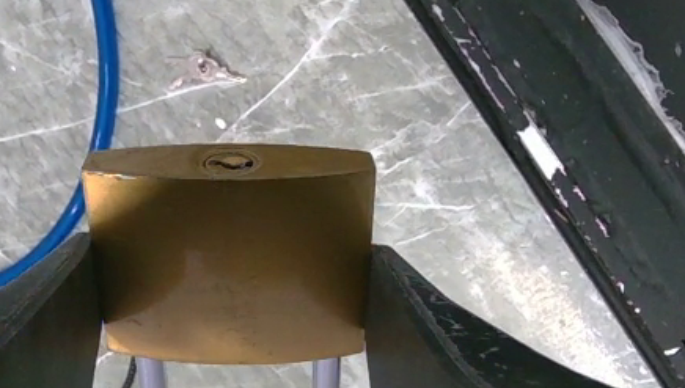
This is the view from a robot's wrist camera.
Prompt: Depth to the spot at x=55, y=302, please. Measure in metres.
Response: 0.102 m

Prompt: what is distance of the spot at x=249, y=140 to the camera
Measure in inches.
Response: 16.5 in

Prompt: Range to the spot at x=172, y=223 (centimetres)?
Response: 12.2 cm

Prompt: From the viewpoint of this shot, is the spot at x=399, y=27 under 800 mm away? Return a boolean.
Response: true

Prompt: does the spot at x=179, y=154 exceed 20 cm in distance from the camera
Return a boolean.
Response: false

